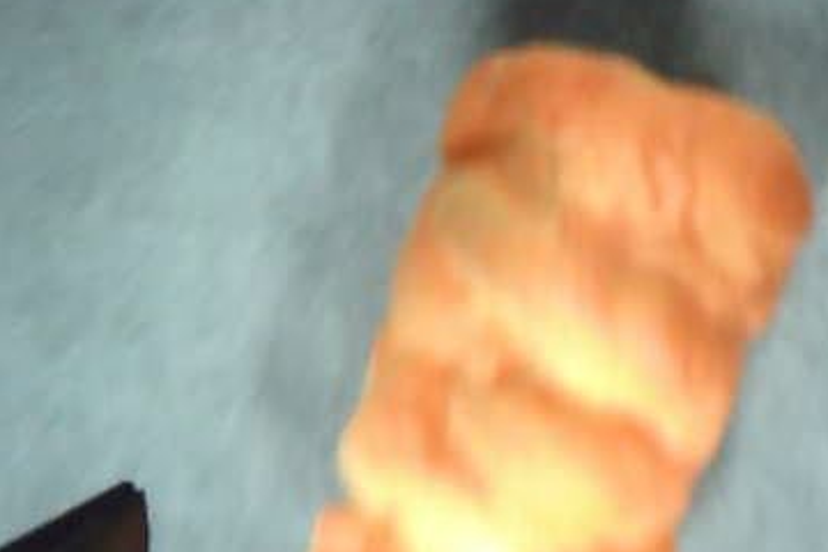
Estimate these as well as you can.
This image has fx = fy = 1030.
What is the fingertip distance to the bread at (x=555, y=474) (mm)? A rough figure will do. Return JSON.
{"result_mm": 20}

